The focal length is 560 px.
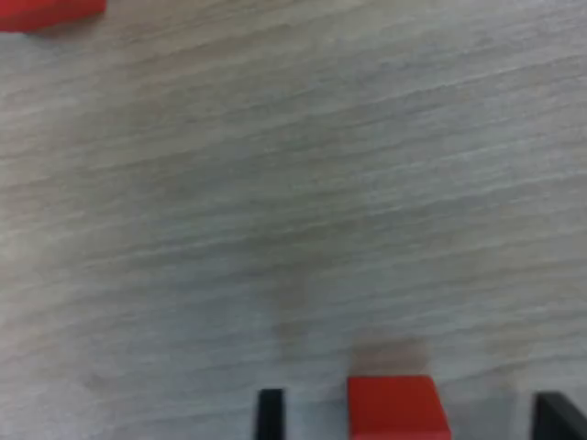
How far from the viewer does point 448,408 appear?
0.559ft

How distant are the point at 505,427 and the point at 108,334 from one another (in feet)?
0.404

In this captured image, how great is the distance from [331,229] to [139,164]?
56 mm

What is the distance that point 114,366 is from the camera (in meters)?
0.174

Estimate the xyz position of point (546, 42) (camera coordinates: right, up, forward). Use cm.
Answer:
(6.1, 4.4, 13.8)

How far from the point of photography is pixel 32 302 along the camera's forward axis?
0.555 feet

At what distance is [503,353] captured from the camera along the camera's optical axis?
163 millimetres

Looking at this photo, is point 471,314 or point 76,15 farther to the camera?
point 471,314

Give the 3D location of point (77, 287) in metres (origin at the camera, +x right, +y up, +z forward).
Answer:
(-0.063, -0.019, 0.167)

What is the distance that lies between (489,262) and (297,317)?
56 millimetres

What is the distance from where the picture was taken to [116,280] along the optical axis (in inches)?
6.49

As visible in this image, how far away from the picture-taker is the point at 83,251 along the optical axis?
16.3 cm

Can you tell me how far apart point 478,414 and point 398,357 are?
31mm

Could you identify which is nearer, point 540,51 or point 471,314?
point 540,51

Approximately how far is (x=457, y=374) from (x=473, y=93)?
81 millimetres

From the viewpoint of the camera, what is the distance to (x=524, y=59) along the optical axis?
0.139 m

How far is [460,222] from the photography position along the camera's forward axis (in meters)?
0.153

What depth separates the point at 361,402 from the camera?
15.6cm

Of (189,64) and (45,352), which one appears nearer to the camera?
(189,64)

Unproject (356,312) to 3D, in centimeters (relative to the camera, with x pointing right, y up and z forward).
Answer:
(1.8, -2.6, 16.3)

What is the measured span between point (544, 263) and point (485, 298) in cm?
1.8
